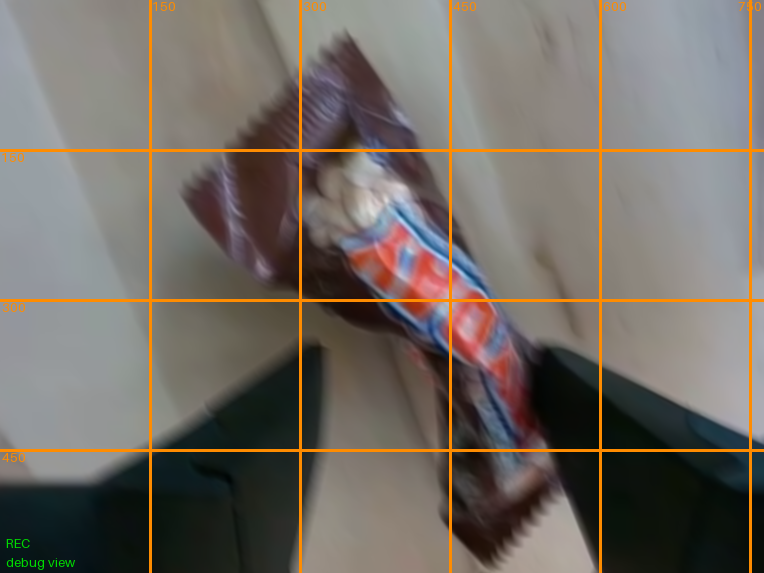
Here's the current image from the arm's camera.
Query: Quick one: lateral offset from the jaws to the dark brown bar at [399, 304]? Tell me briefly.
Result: Roughly 10 millimeters to the left.
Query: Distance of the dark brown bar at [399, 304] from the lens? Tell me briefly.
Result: Close to 94 millimeters.
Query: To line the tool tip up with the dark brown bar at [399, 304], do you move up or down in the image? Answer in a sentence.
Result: I'd say up.
